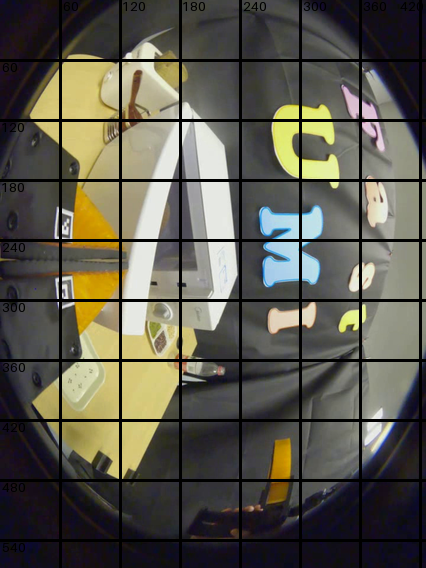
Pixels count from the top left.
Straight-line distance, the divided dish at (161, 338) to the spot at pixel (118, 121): 26.5 inches.
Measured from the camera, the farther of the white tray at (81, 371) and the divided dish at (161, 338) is the divided dish.
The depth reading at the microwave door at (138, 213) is 5.9 inches.
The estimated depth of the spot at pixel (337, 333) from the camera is 37.1 inches.
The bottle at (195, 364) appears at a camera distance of 25.3 inches.
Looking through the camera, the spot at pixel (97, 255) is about 3.5 inches away.
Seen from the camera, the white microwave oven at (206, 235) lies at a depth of 13.1 inches.
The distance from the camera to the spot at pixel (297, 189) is 23.8 inches.
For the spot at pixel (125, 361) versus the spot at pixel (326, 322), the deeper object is the spot at pixel (326, 322).
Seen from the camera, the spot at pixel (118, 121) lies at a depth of 10.2 inches.
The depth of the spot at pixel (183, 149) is 10.6 inches.
